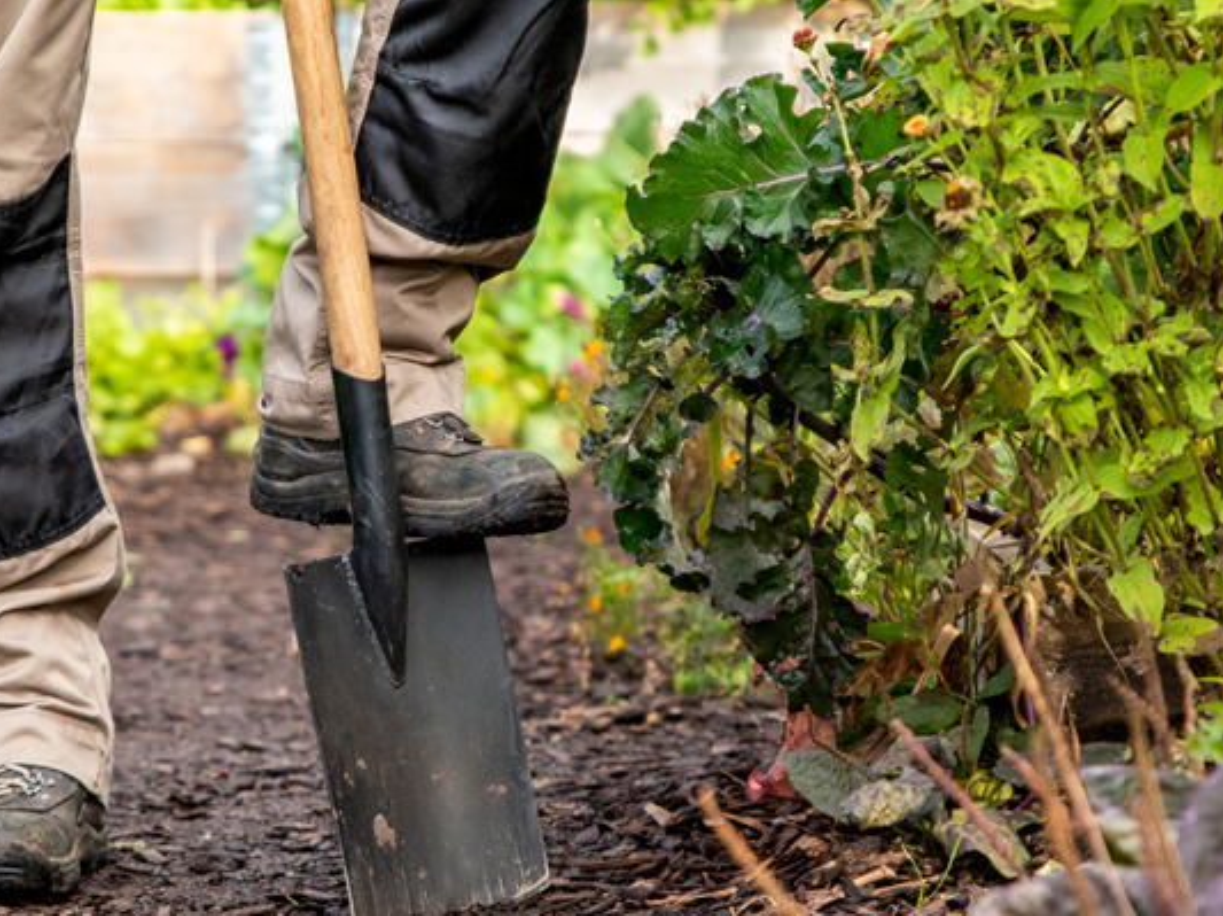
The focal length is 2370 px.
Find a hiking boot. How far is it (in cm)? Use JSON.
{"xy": [425, 480], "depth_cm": 212.7}
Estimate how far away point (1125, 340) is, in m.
1.672
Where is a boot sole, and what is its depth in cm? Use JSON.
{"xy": [425, 515], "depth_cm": 210.9}
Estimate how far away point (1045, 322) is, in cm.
170.3
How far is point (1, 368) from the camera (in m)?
2.202
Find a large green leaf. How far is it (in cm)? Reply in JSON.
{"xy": [735, 173], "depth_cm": 192.8}
